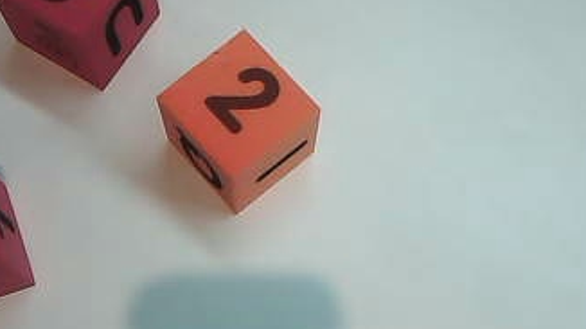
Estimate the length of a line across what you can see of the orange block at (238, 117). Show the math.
Actual size: about 6.4 cm
Edge pixels: (194, 66), (287, 172)
Apparent size = sqrt((287 - 194)^2 + (172 - 66)^2) = 141 px
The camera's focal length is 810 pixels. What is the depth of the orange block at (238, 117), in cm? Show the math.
Distance from the camera = focal length * actual size / apparent size = 810 * 6.4 / 141 = 36.8 cm
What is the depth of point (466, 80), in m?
0.42
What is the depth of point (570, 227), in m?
0.40
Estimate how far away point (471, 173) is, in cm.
40.6
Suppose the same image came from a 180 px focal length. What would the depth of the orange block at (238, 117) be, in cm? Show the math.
Distance from the camera = focal length * actual size / apparent size = 180 * 6.4 / 141 = 8.2 cm
